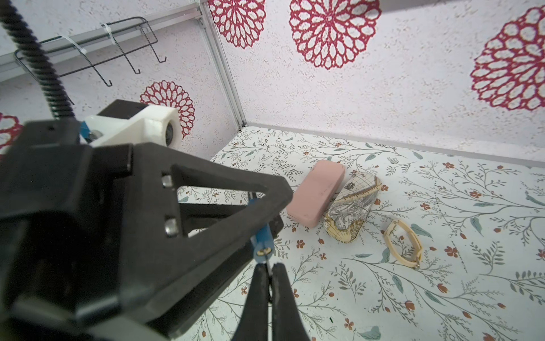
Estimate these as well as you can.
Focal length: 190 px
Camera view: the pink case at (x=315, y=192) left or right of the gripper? Right
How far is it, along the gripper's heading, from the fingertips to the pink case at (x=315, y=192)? About 10.7 inches
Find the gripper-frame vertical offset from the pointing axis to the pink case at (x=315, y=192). Down: 5.5 inches
